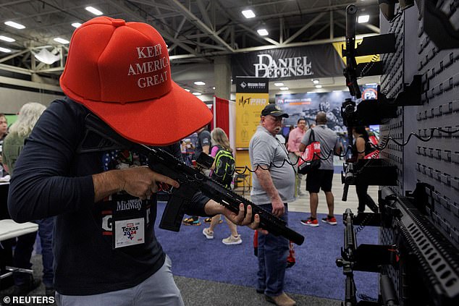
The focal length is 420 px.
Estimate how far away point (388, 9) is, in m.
1.594
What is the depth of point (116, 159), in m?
1.613
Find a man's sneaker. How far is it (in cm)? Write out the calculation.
Location: (26, 288)
Edges: (11, 294), (40, 281)
Size in pixels = sqrt((40 - 11)^2 + (294 - 281)^2) = 32 px
Actual size: about 25.8 cm
Depth = focal length * actual size / size in pixels = 420 * 25.8 / 32 = 338.6 cm
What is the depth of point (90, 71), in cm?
142.4
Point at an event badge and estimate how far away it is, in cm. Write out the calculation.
Location: (129, 232)
Edges: (114, 240), (144, 224)
Size in pixels = sqrt((144 - 114)^2 + (240 - 224)^2) = 34 px
Actual size: about 13.4 cm
Depth = focal length * actual size / size in pixels = 420 * 13.4 / 34 = 165.5 cm
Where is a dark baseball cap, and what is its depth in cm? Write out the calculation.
Location: (274, 111)
Edges: (263, 108), (287, 114)
Size in pixels = sqrt((287 - 263)^2 + (114 - 108)^2) = 25 px
Actual size: about 20.2 cm
Depth = focal length * actual size / size in pixels = 420 * 20.2 / 25 = 339.4 cm
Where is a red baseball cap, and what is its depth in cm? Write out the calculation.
Location: (129, 82)
Edges: (74, 32), (189, 134)
Size in pixels = sqrt((189 - 74)^2 + (134 - 32)^2) = 154 px
Actual size: about 53.4 cm
Depth = focal length * actual size / size in pixels = 420 * 53.4 / 154 = 145.6 cm
